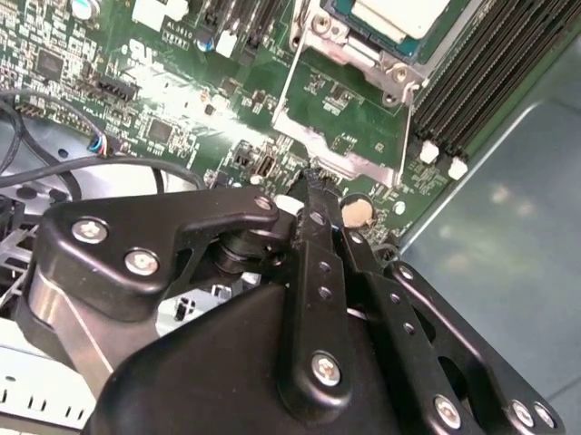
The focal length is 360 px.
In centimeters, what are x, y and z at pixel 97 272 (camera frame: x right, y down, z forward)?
(-3.4, 1.0, 6.3)

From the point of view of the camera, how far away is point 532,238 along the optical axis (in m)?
0.156

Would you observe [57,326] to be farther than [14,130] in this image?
No

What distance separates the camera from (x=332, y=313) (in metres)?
0.077

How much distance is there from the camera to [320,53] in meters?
0.176

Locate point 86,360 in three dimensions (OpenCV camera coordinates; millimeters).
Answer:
(-36, 26, 64)

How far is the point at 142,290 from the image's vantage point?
65 millimetres

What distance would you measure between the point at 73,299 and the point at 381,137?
0.567ft

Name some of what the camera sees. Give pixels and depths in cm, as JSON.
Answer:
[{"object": "cpu cover", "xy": [344, 159], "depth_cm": 20.7}]

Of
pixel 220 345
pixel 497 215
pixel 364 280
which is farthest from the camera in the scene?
pixel 497 215

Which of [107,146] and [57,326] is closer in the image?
[57,326]

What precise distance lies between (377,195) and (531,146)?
0.270ft

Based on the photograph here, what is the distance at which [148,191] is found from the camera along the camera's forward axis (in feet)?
0.749

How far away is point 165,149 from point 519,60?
19.0 centimetres

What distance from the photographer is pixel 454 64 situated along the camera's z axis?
0.178 metres

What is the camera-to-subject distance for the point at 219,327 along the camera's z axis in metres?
0.068

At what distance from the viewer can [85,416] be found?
0.196m

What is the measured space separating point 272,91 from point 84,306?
0.147m
